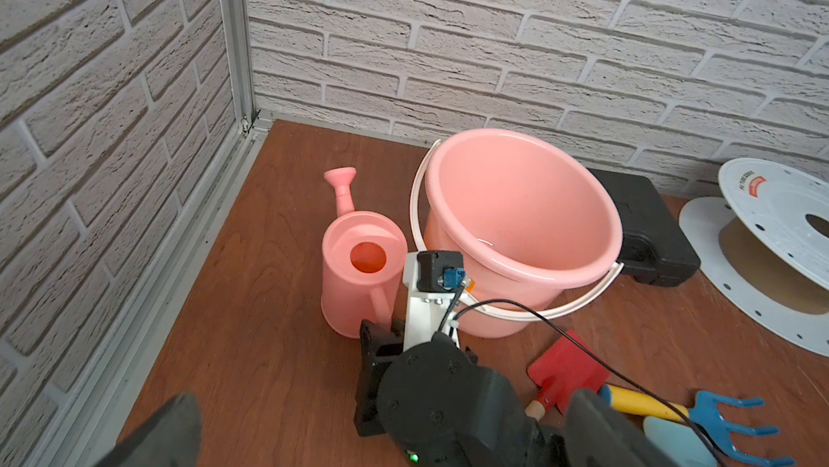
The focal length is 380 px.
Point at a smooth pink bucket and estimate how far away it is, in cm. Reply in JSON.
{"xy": [524, 208], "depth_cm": 53.9}
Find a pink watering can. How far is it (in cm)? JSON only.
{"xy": [364, 246], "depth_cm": 45.1}
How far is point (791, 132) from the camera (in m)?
0.690
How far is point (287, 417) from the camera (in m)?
0.406
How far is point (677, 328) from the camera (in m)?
0.545
